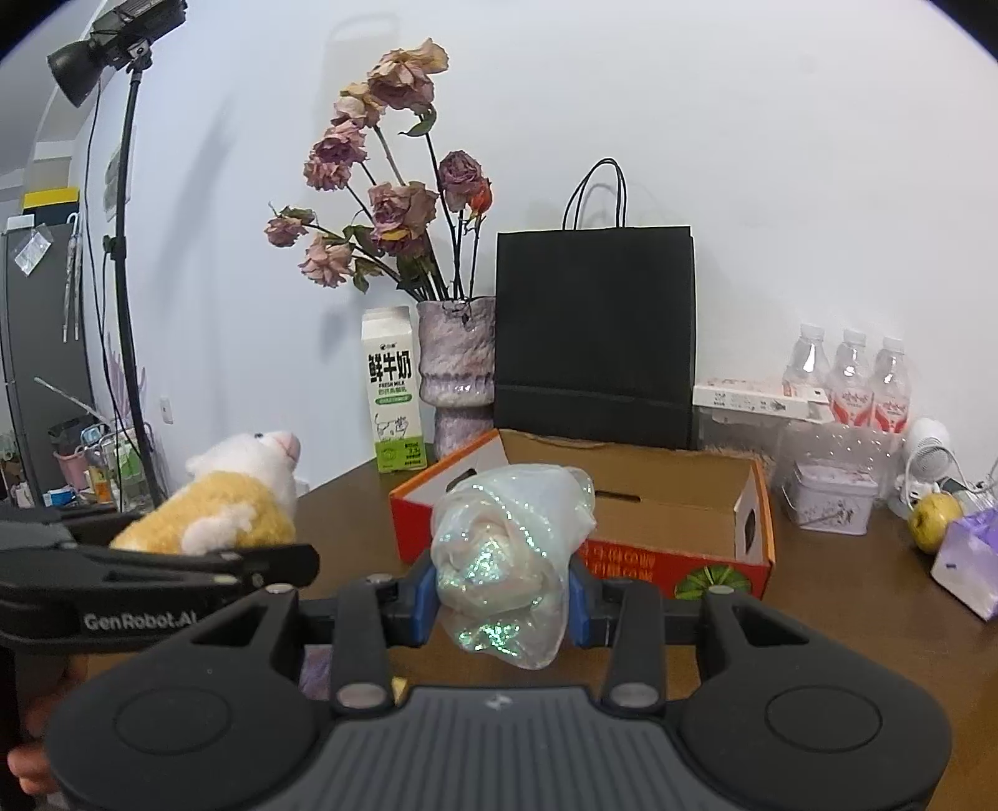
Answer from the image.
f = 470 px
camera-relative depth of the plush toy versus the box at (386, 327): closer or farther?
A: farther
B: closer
B: closer
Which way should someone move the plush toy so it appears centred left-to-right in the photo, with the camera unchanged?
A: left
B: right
B: right
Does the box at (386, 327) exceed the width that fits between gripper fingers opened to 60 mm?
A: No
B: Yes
B: Yes
